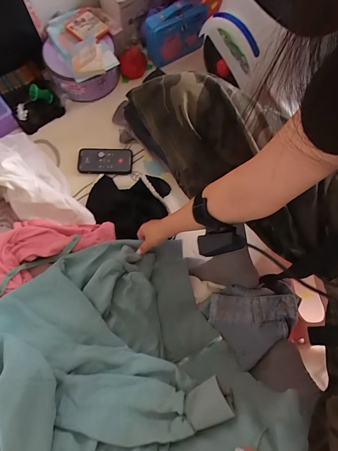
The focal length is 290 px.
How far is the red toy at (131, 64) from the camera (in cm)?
88.4
